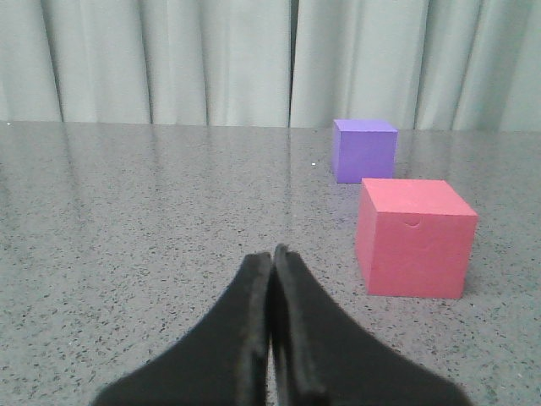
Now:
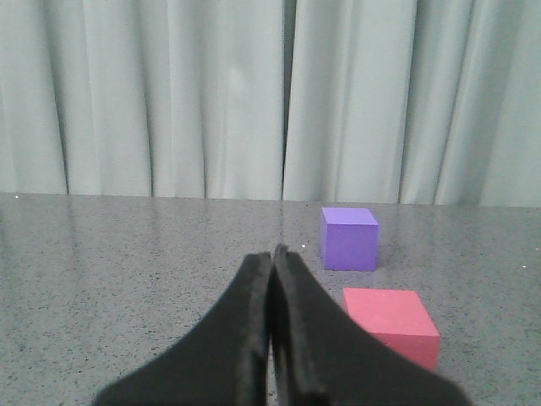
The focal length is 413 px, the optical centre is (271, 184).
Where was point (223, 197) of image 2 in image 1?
[227, 124]
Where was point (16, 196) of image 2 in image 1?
[8, 124]
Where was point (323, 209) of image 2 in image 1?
[336, 121]
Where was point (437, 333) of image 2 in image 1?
[474, 214]
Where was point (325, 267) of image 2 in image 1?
[337, 181]
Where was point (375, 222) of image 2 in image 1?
[393, 129]
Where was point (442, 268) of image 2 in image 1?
[465, 181]
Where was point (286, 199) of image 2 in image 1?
[293, 126]
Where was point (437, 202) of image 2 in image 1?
[455, 128]
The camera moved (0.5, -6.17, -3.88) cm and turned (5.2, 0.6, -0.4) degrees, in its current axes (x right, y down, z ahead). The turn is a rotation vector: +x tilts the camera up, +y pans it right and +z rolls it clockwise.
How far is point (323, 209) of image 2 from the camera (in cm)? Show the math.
Match in image 1: (336, 121)
Lens distortion: small
Without the rotation = (336, 121) rotated by (-5.2, -0.6, 0.4) degrees = (331, 159)
Shift in y = 159 - 209 = -50 px
Pixels from centre = 159 - 184 = -25 px
Depth = (focal length · move down - pixels from centre · move ahead) / shift = (413 · (-6.17) - (-25) · (-3.88)) / (-50) = (-2548.21 - 97) / (-50) = -2645.21 / (-50) = 52.9 cm
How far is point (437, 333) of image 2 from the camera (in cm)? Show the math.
Match in image 1: (474, 214)
Lens distortion: small
Without the rotation = (474, 214) rotated by (-5.2, -0.6, 0.4) degrees = (470, 253)
Shift in y = 253 - 333 = -80 px
Pixels from centre = 253 - 184 = 69 px
Depth = (focal length · move down - pixels from centre · move ahead) / shift = (413 · (-6.17) - 69 · (-3.88)) / (-80) = (-2548.21 - (-267.72)) / (-80) = -2280.49 / (-80) = 28.5 cm
